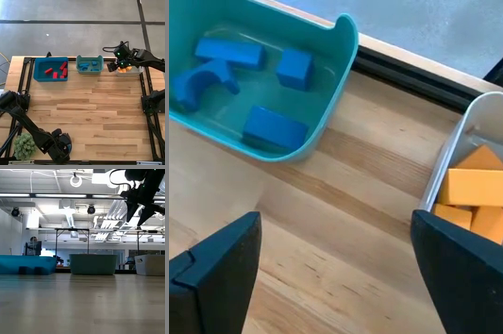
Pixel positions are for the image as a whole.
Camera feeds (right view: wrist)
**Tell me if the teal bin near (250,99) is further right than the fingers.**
no

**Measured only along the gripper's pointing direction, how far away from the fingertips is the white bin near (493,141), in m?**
roughly 0.197 meters

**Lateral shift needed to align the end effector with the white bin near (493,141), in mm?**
right: 171 millimeters

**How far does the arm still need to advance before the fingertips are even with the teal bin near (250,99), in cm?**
roughly 25.1 centimeters

